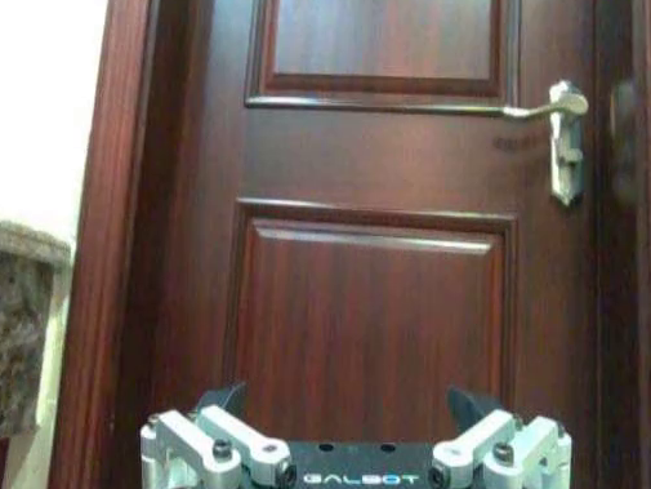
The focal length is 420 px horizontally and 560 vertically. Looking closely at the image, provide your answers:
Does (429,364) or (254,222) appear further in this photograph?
(254,222)

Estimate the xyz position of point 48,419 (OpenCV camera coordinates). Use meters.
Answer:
(-0.372, 0.177, 0.553)

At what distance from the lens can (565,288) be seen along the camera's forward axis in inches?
24.00

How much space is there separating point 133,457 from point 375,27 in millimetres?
627

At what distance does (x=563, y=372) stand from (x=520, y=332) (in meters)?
0.073

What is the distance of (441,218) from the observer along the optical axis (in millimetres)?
643

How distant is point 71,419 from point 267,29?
53.4 cm

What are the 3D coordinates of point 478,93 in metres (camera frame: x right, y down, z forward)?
(0.243, -0.179, 0.662)

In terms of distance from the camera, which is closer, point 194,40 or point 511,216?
point 511,216

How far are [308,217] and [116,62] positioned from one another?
32.7cm

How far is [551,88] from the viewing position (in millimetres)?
650

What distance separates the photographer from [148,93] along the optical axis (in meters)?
0.617

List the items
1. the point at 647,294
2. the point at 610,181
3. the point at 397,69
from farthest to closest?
the point at 397,69
the point at 610,181
the point at 647,294

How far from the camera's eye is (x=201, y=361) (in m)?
0.650

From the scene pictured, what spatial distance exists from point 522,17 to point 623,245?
311 mm

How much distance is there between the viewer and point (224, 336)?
0.652 meters

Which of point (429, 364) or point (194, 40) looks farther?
point (194, 40)

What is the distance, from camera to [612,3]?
61.0 cm

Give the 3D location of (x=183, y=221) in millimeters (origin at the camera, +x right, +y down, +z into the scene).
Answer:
(-232, -28, 682)

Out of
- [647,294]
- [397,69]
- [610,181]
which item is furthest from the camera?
[397,69]

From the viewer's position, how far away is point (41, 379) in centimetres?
55.1

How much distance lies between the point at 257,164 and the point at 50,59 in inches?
14.80

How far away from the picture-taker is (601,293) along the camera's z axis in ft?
1.943
